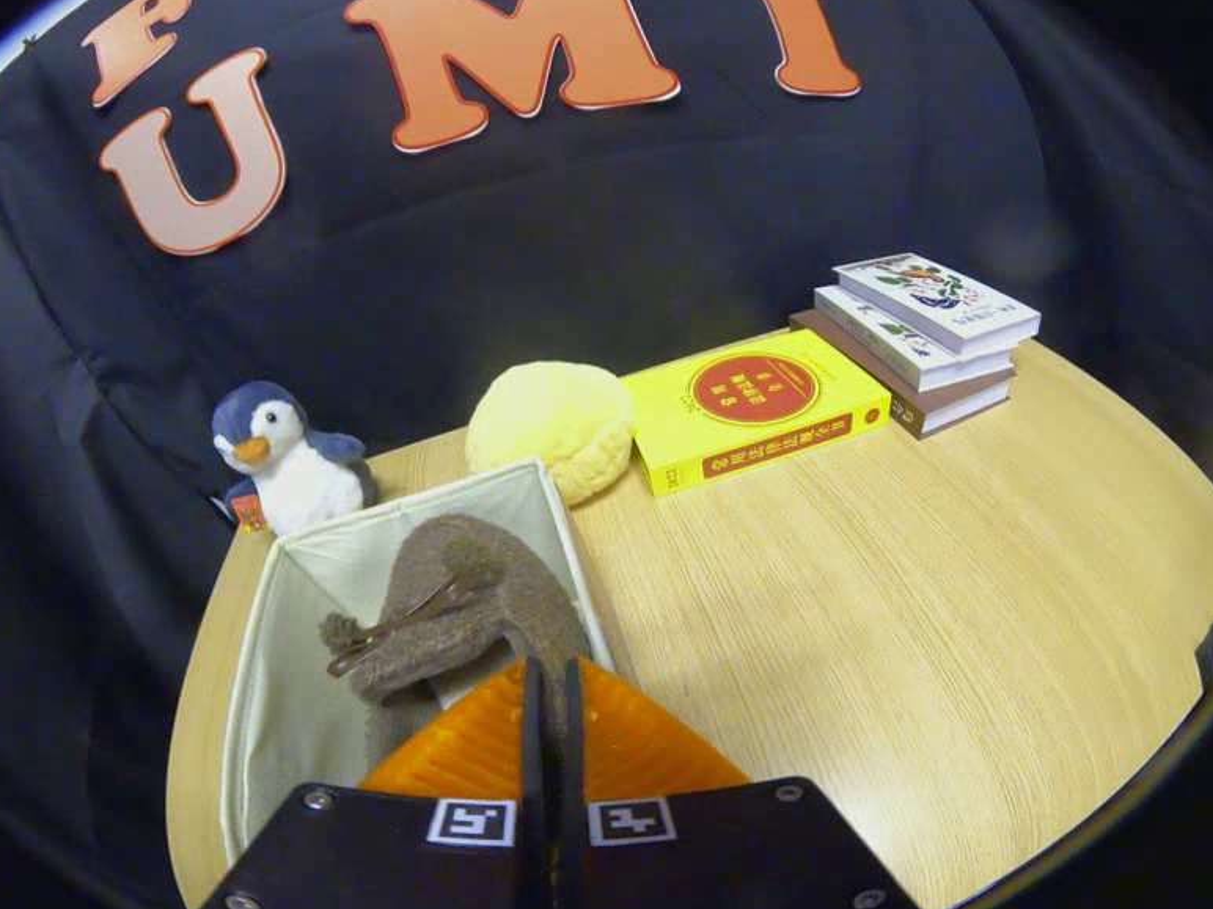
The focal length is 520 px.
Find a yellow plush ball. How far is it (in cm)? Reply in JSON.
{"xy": [553, 427], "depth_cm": 43.4}
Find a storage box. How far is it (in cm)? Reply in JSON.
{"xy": [274, 653], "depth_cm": 24.5}
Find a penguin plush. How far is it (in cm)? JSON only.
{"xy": [286, 460], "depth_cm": 49.2}
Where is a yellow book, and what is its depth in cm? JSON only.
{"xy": [753, 410], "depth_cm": 48.1}
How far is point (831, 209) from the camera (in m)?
0.590
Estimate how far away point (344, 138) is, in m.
0.474
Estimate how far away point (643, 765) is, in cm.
8.4
